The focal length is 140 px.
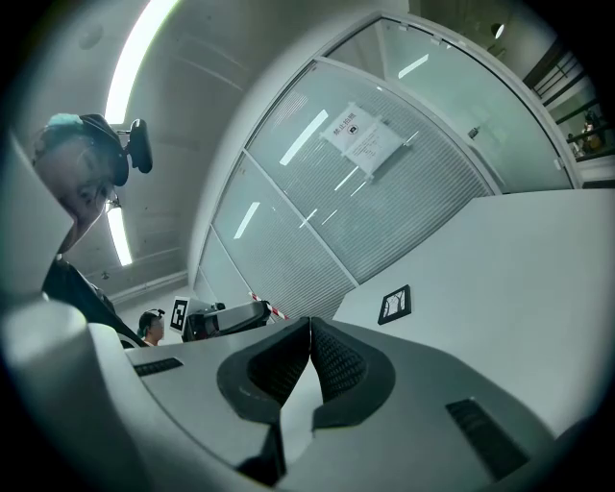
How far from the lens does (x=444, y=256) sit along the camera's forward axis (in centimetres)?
43.7

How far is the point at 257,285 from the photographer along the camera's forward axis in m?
1.543

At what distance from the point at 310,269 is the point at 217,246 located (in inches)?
56.21

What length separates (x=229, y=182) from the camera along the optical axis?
1.435m

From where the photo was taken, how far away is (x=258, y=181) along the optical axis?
1237 mm

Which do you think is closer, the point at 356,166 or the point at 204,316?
the point at 204,316

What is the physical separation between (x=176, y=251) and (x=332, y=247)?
3.614 meters

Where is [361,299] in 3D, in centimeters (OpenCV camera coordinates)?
(27.3, 27.6, 73.0)

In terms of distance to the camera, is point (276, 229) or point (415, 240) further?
point (276, 229)

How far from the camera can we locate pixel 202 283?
239.9cm

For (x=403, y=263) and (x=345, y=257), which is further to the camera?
(x=345, y=257)

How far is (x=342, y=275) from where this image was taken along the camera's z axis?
41.14 inches

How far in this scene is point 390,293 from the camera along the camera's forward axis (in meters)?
0.526

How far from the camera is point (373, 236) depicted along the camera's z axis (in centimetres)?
89.7

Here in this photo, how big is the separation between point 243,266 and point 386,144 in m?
1.725

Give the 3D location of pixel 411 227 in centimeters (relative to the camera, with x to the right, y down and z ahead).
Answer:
(61.1, -12.3, 77.5)

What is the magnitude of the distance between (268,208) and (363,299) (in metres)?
1.040
